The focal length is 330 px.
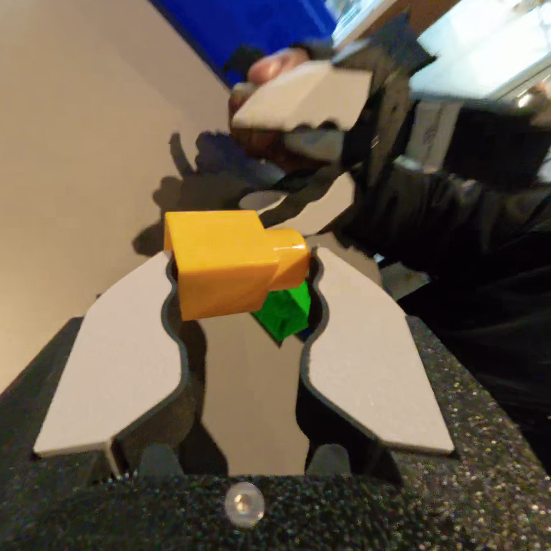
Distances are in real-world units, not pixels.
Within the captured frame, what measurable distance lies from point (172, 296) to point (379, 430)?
0.214ft

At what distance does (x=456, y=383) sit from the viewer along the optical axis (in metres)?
0.08

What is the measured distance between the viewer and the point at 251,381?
19.7 centimetres

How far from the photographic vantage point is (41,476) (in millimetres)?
53

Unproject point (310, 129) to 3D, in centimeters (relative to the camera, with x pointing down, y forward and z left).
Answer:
(-7.0, 16.3, -1.6)

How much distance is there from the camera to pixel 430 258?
1.480ft

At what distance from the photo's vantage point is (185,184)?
231 mm

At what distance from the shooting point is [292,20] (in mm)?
319

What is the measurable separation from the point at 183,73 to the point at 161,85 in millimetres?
48

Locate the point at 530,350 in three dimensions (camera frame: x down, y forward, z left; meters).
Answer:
(0.073, 0.337, -0.240)

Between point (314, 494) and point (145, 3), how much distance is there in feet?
1.30

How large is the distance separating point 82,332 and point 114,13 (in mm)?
290

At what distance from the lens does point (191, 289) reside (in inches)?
4.55

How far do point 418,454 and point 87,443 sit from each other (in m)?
0.06

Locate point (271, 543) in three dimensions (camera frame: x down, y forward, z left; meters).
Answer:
(0.038, 0.045, 0.001)

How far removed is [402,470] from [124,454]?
0.05 metres

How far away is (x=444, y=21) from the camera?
372.1cm

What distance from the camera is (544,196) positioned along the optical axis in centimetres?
40.9
